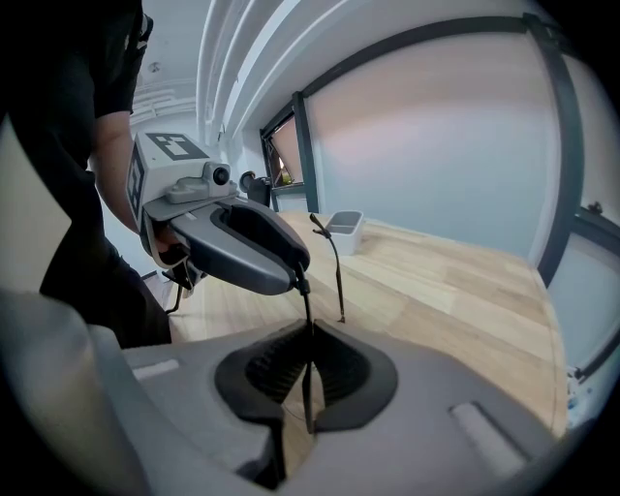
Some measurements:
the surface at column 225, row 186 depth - 0.132 metres
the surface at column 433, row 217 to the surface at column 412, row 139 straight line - 0.450 metres
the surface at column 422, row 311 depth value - 0.187 metres
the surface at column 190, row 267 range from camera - 0.128 metres
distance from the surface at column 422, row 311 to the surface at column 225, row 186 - 0.317 metres
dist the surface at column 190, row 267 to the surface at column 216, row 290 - 0.218 metres
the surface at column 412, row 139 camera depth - 0.595 metres
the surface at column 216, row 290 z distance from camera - 0.306 metres
